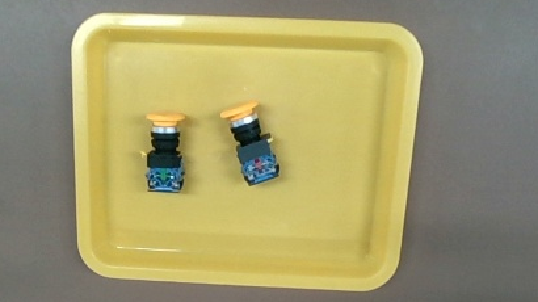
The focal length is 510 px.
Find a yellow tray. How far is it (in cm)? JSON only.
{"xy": [335, 84], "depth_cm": 50.5}
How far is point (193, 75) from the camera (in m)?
0.509
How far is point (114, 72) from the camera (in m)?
0.511
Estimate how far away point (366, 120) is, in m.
0.512
